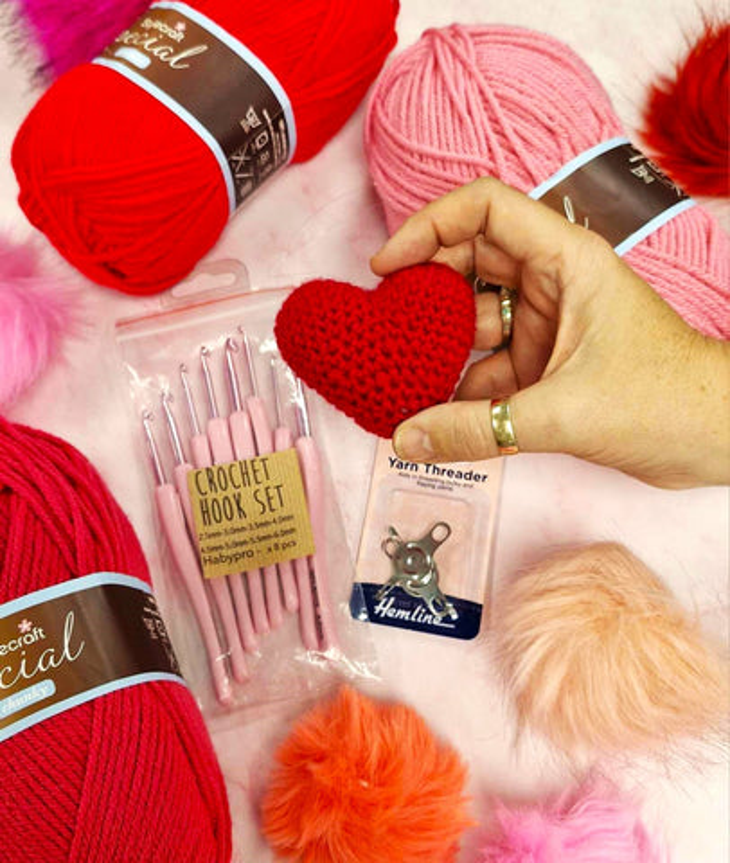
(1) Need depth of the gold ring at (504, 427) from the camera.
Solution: 42.3cm
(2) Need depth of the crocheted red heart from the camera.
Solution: 41.6cm
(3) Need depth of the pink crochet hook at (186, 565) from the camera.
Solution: 52.3cm
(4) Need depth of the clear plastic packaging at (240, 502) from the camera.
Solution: 52.1cm
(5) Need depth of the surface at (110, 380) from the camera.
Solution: 54.6cm
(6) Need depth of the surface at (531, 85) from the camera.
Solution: 47.7cm
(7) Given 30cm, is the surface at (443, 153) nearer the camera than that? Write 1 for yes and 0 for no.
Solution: 0
